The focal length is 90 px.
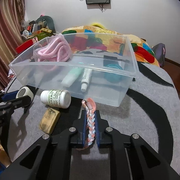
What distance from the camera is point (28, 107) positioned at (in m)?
0.143

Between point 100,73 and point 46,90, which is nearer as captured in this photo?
point 100,73

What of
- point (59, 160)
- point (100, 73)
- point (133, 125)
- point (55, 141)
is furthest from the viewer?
point (133, 125)

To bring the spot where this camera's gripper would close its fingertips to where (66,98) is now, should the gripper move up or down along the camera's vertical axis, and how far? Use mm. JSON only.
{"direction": "up", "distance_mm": 26}

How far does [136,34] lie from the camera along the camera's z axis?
1.181 meters

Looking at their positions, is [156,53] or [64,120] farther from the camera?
[156,53]

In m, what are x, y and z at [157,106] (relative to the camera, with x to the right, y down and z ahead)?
(0.125, 0.029, 0.120)

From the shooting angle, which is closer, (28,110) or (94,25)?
(28,110)

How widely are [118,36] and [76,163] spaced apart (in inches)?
10.32

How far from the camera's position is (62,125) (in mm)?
119

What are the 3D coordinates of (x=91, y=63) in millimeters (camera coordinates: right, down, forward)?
(3, -67, 212)

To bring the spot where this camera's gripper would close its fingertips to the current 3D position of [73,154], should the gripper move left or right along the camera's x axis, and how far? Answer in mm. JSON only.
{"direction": "left", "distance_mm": 21}

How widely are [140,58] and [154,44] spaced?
1.426m

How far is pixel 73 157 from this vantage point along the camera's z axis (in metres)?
0.086

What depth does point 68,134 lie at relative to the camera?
6.7 centimetres

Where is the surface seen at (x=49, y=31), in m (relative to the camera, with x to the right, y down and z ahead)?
(-0.779, -1.156, 1.235)

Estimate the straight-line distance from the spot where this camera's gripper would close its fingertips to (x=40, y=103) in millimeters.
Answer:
100

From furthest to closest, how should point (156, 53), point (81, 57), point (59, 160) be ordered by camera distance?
point (156, 53) → point (81, 57) → point (59, 160)

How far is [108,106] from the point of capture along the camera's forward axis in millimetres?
135

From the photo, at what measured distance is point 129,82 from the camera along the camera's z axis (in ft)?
0.285

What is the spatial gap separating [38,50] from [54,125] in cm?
16.2

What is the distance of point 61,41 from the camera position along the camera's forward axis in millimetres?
194

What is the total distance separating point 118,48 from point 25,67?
217 mm

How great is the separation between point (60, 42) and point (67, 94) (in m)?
0.156

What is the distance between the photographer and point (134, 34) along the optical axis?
47.04 inches

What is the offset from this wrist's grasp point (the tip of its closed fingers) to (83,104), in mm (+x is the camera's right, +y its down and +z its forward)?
(-9, -17, 4)
